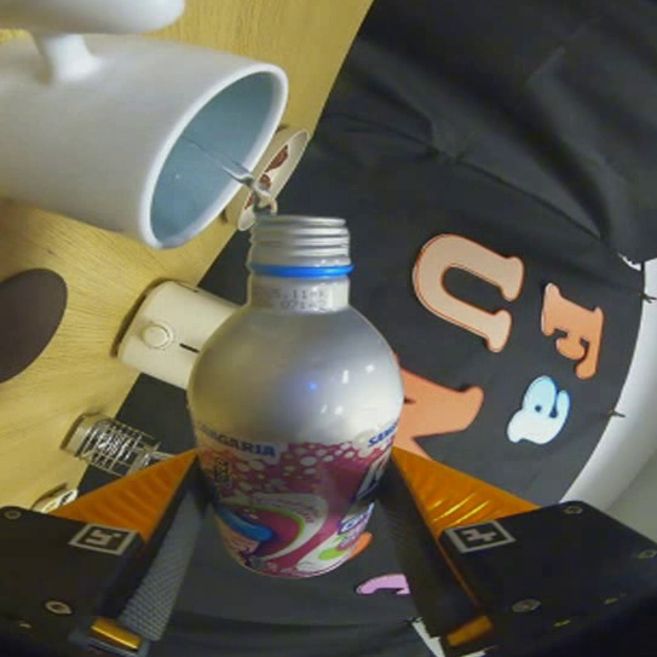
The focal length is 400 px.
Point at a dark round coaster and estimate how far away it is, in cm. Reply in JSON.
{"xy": [11, 327], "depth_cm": 20.5}
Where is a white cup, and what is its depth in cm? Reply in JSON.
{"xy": [101, 134], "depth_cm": 7.5}
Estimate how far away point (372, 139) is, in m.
0.675
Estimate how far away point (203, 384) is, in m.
0.107
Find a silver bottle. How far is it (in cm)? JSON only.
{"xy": [297, 392], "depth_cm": 9.6}
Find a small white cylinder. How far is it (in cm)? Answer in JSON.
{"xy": [169, 334], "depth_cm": 39.2}
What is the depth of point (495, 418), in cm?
69.2
